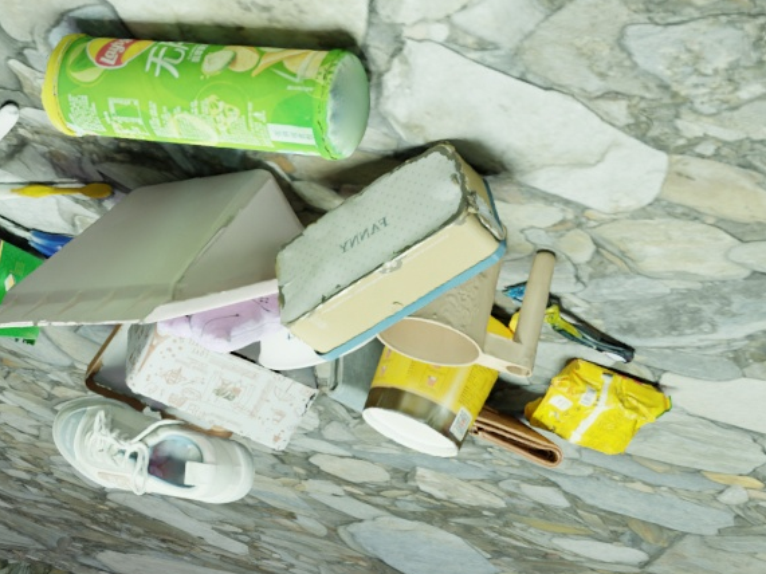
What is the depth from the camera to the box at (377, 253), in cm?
88.7
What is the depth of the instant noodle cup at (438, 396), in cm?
110.3
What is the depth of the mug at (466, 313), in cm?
95.0
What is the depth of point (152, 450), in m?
1.167
